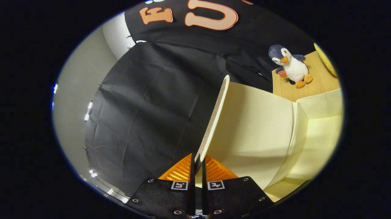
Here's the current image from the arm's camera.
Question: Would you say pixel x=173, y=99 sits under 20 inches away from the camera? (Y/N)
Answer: N

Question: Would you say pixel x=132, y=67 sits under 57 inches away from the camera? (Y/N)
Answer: Y

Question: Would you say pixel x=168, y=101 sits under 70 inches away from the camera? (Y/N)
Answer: Y

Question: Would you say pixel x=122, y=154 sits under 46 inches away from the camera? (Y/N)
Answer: Y

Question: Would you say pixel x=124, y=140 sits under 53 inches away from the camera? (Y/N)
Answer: Y

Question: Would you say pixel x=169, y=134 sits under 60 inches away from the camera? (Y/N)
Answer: Y

